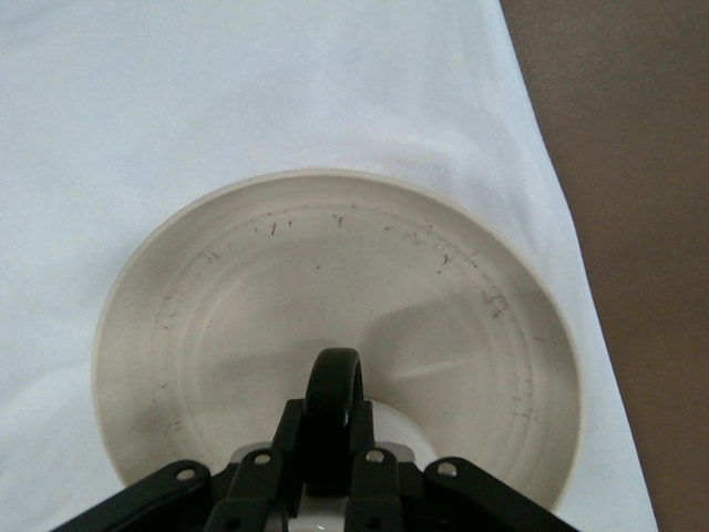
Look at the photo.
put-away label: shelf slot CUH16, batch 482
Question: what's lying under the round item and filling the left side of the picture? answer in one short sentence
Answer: it's a pale bluish-white cloth.

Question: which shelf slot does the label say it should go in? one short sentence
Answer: it should go in shelf slot CUH16.

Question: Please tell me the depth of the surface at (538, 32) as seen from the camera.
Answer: 176 mm.

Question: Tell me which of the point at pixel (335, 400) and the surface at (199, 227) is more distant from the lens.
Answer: The surface at (199, 227).

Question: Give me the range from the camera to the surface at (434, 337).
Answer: 205 mm.

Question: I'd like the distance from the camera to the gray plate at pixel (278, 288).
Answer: 208 mm.

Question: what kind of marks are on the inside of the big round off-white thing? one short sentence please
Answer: it has small dark scratches and specks scattered in a ring near the rim.

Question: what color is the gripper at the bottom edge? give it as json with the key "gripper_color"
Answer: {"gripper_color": "black"}

